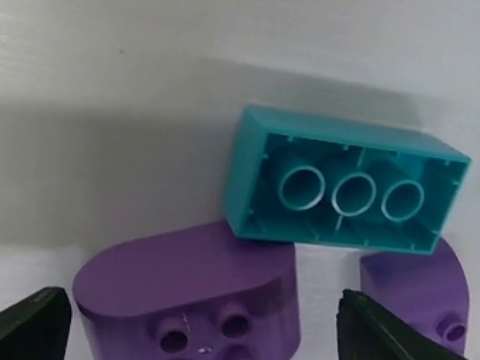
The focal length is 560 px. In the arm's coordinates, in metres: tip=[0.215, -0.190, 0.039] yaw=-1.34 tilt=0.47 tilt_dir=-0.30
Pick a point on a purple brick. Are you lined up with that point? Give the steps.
Purple brick: at (190, 310)
Spot straight below the gripper: (190, 303)
Gap right in the image ~ -0.001 m
Gap up in the image ~ 0.002 m
Image right, in the arm's axes = (cos(yaw), sin(yaw)) = (cos(-1.34), sin(-1.34)) = (0.229, -0.973)
Image up, in the arm's axes = (-sin(yaw), cos(yaw)) = (0.973, 0.229)
Move = gap right * image right + gap up * image up = -0.001 * (0.229, -0.973) + 0.002 * (0.973, 0.229) = (0.002, 0.001) m
Target = tip + move = (0.215, -0.190) + (0.002, 0.001) = (0.217, -0.189) m
Length of the move = sqrt(0.002**2 + 0.001**2) = 0.002 m
Lined up (within 0.02 m)? 0.002 < 0.02, so yes
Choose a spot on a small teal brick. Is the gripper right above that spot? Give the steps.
Small teal brick: at (319, 180)
Spot straight below the gripper: (190, 303)
Gap right in the image ~ 0.038 m
Gap up in the image ~ 0.029 m
Image right, in the arm's axes = (cos(yaw), sin(yaw)) = (cos(-1.34), sin(-1.34)) = (0.229, -0.973)
Image up, in the arm's axes = (-sin(yaw), cos(yaw)) = (0.973, 0.229)
Move = gap right * image right + gap up * image up = 0.038 * (0.229, -0.973) + 0.029 * (0.973, 0.229) = (0.037, -0.030) m
Target = tip + move = (0.215, -0.190) + (0.037, -0.030) = (0.252, -0.220) m
Length of the move = sqrt(0.037**2 + (-0.030)**2) = 0.048 m
Lined up (within 0.02 m)? 0.048 >= 0.02, so no
